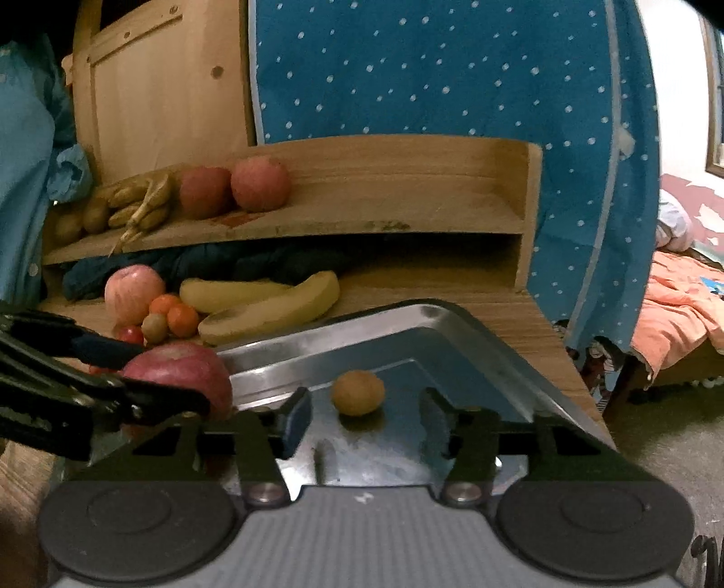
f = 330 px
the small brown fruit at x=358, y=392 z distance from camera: 7 inches
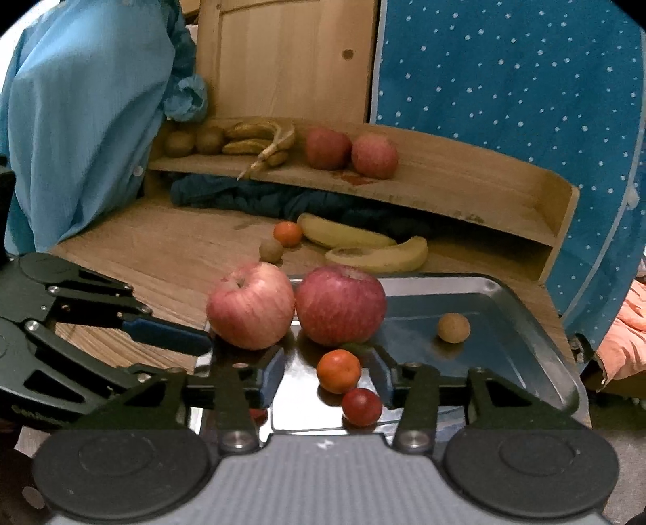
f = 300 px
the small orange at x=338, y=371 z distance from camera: 7 inches
